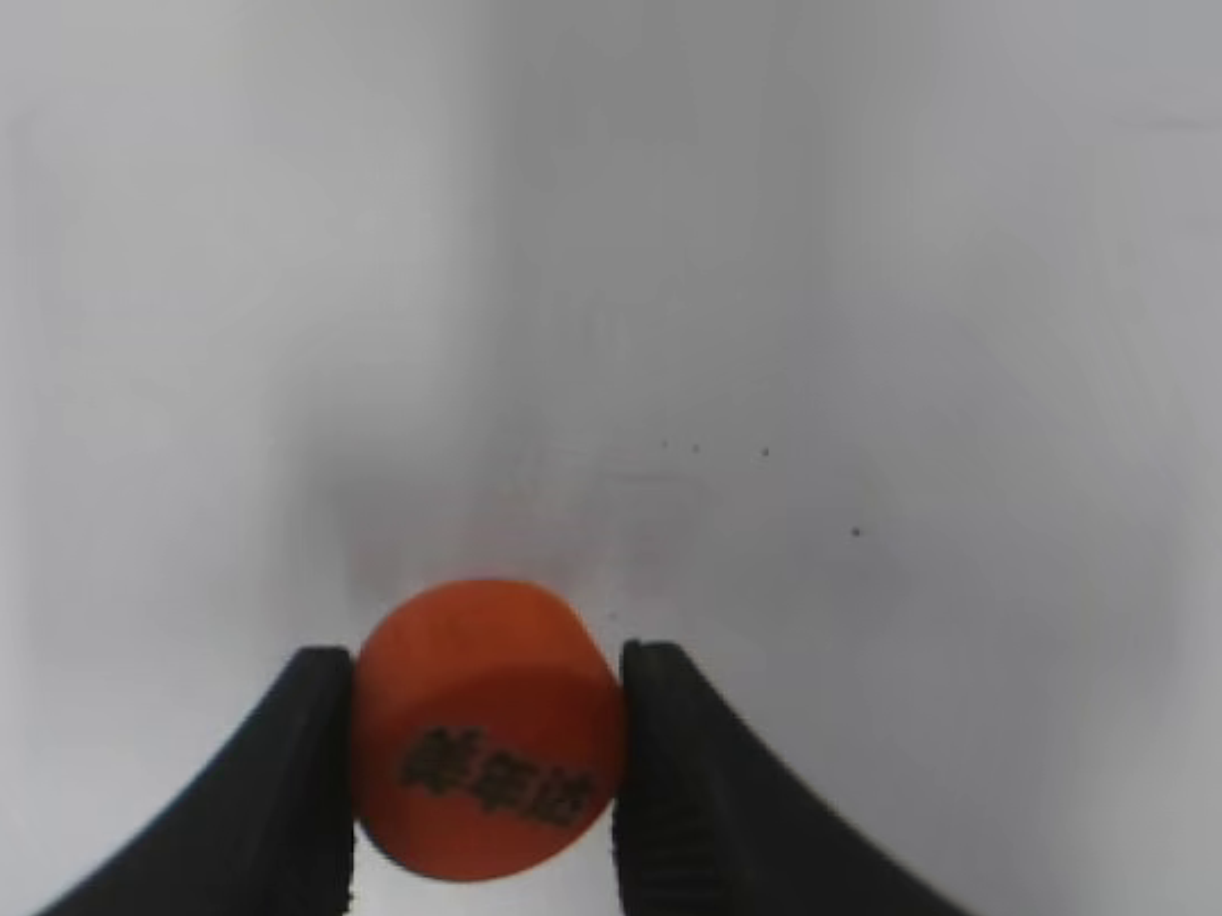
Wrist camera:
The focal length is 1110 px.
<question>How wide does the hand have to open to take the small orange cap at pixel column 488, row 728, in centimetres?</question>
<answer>That'd be about 2.6 cm.</answer>
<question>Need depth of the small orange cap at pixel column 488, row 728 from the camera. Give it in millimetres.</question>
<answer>It's about 104 mm away.</answer>
